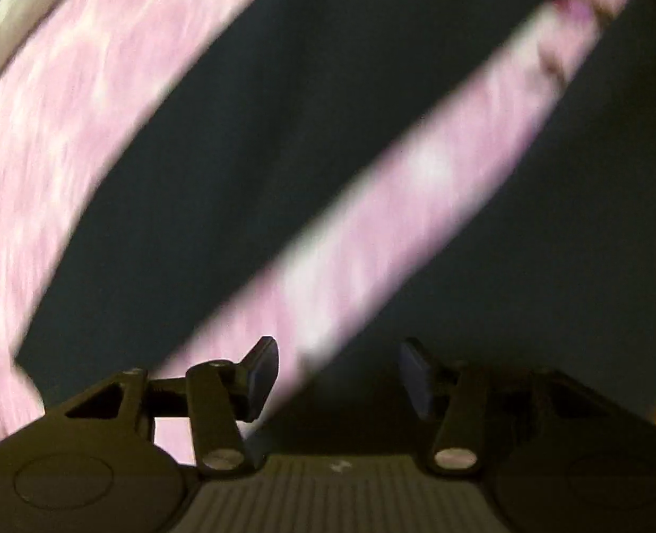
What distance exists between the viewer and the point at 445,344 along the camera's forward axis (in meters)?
0.184

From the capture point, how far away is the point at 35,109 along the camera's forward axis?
30.3 cm

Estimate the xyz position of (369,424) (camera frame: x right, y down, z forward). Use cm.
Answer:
(2.0, 8.1, 18.9)

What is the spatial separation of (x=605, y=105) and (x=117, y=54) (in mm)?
373

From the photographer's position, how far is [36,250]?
27.3 centimetres

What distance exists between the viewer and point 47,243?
26.9 cm

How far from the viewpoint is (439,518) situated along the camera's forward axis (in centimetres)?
4.8

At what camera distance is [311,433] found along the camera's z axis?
0.644 feet

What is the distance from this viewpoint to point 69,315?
0.825 feet

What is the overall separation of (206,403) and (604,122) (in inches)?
9.10

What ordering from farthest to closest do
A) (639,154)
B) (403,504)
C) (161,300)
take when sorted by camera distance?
(161,300), (639,154), (403,504)

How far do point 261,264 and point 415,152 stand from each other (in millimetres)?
102

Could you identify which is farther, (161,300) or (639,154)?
(161,300)

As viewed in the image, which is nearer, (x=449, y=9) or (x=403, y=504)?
(x=403, y=504)

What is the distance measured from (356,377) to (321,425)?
0.108ft

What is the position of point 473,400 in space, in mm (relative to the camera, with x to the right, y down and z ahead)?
(32, 30, 81)

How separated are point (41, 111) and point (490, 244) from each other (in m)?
0.417

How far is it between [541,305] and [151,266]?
0.226m

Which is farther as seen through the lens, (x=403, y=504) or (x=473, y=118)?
(x=473, y=118)

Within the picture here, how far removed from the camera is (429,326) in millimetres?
187

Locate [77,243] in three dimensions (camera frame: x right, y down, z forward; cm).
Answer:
(-19.2, -1.7, 25.7)

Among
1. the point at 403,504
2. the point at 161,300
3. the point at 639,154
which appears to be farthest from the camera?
the point at 161,300

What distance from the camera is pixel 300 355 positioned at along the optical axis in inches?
7.97
